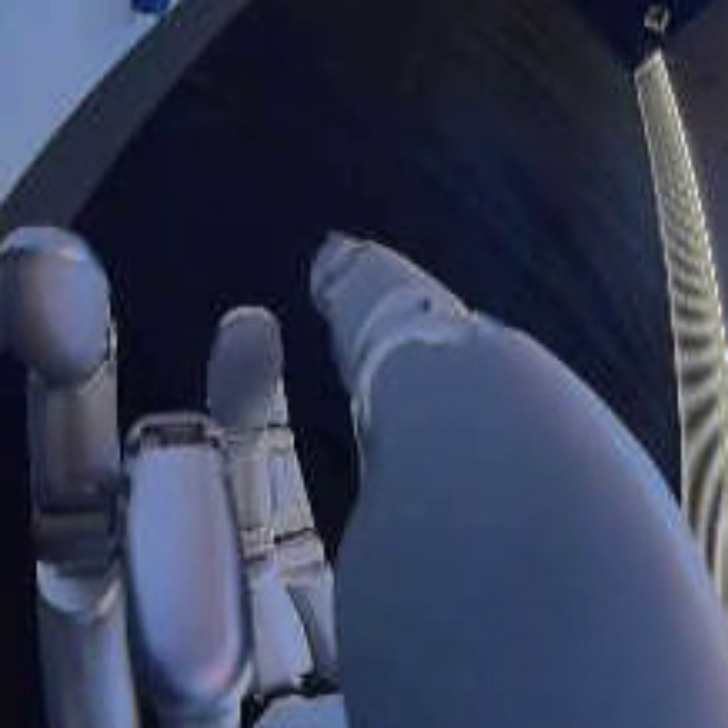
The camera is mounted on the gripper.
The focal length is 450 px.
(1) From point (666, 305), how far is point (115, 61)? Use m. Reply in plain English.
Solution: Point (666, 305) and point (115, 61) sit about 2.39 m from each other.
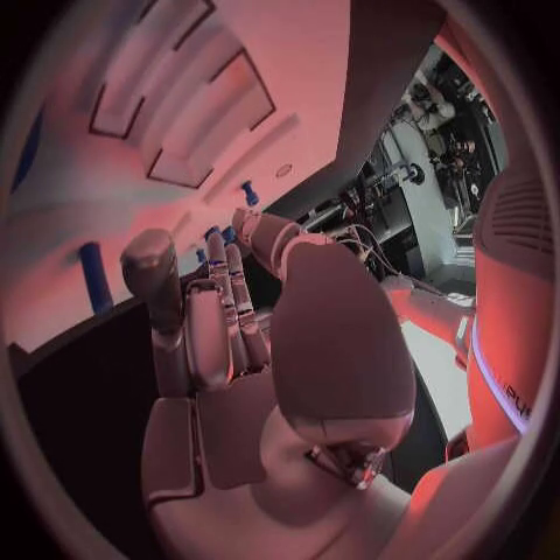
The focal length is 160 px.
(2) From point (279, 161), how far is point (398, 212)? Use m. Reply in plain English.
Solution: Point (279, 161) and point (398, 212) sit about 1.50 m from each other.
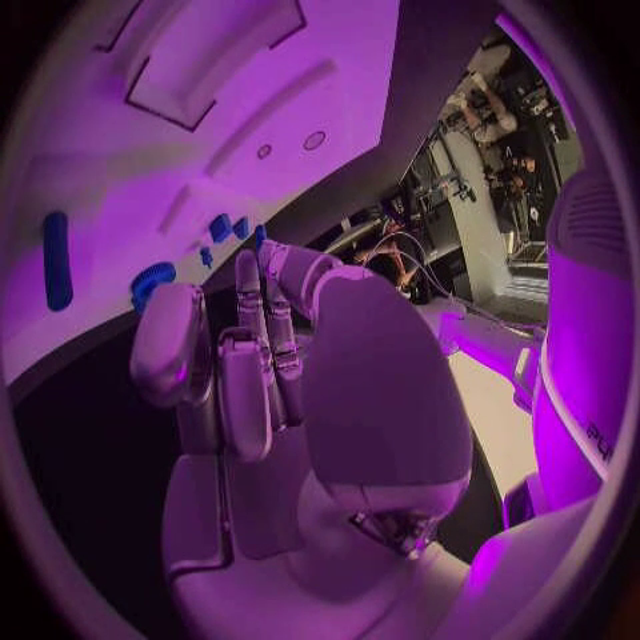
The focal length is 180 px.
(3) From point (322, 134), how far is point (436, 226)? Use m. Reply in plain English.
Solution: Point (322, 134) and point (436, 226) sit about 1.42 m from each other.
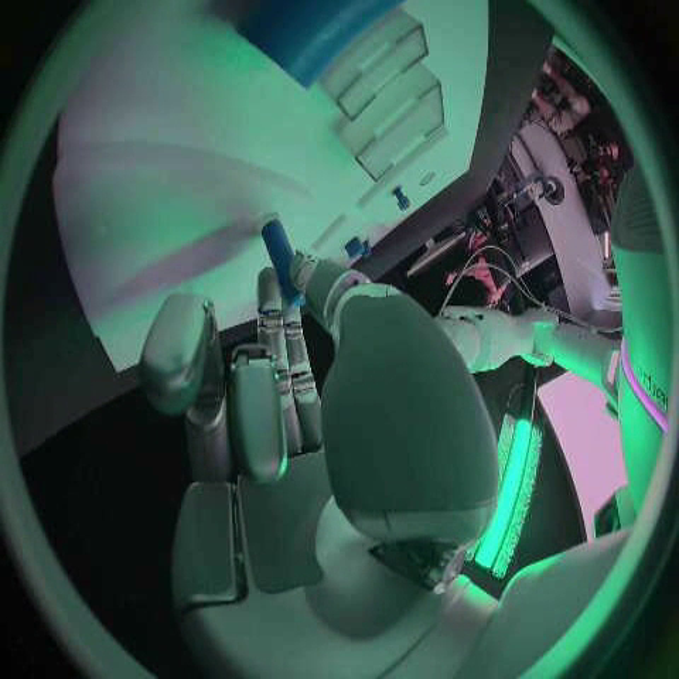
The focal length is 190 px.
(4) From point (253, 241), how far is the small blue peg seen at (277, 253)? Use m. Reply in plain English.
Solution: Point (253, 241) and the small blue peg seen at (277, 253) sit about 0.03 m from each other.
